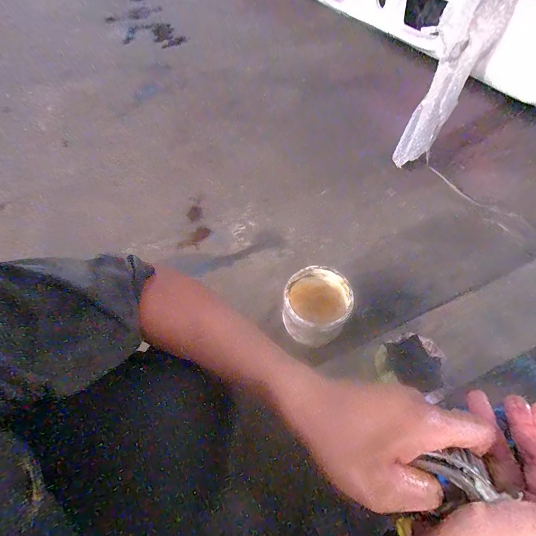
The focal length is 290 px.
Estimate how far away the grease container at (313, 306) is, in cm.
69.7
